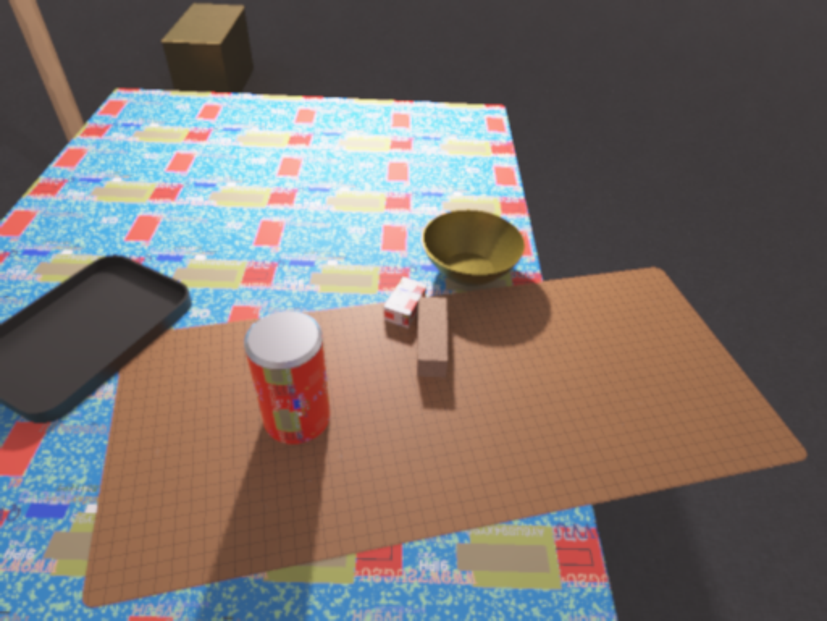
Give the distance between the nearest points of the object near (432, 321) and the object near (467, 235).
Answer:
30 millimeters
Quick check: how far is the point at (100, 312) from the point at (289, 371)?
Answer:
323 millimeters
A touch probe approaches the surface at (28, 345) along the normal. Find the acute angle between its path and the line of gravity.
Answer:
0°
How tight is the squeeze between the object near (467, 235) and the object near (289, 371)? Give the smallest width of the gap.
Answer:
201 millimeters
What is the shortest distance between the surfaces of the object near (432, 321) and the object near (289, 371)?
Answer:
99 millimeters
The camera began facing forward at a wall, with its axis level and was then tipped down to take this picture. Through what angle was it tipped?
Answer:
45°
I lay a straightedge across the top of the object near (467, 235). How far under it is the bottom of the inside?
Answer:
47 millimeters
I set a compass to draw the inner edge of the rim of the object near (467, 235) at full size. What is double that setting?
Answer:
125 millimeters
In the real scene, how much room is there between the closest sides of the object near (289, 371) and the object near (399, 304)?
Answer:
128 millimeters
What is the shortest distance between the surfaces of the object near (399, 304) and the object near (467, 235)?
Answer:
23 millimeters
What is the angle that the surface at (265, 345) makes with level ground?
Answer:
0°
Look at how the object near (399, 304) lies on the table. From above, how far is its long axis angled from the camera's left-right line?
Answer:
67°
